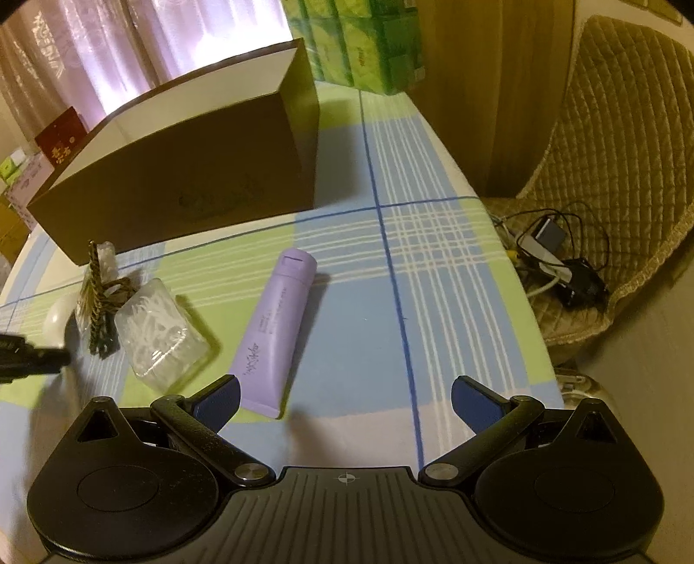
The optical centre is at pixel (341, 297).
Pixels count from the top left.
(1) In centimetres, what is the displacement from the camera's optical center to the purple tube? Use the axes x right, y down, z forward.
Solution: (-5.3, 3.9, 19.7)
